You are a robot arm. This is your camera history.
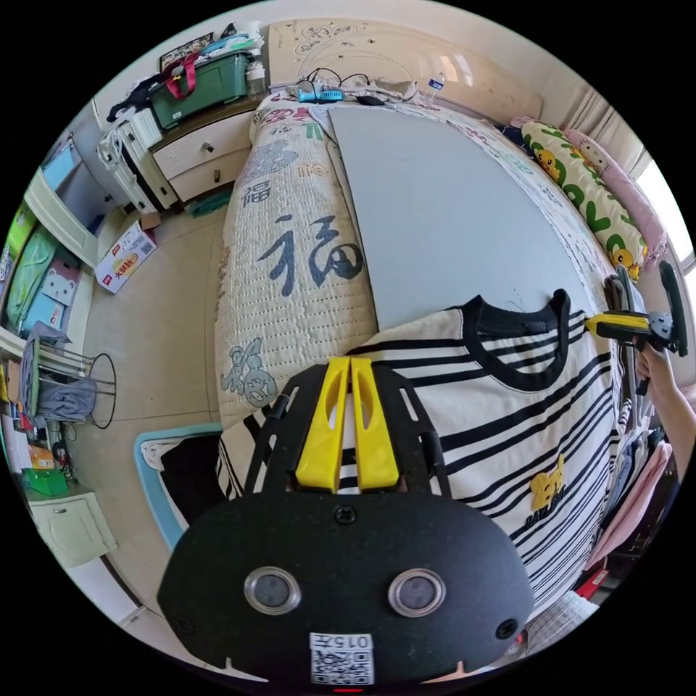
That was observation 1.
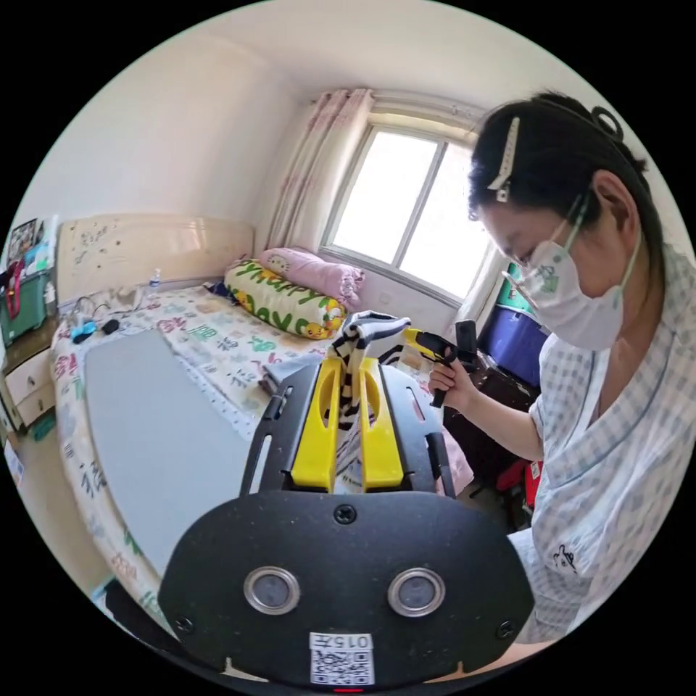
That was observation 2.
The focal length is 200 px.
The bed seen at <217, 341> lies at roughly 94.1 centimeters from the camera.
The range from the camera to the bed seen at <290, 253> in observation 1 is 20.5 centimeters.
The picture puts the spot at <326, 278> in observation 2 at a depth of 131.7 centimeters.
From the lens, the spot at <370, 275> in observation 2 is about 169.1 centimeters away.
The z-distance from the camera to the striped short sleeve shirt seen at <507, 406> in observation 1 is 15.7 centimeters.
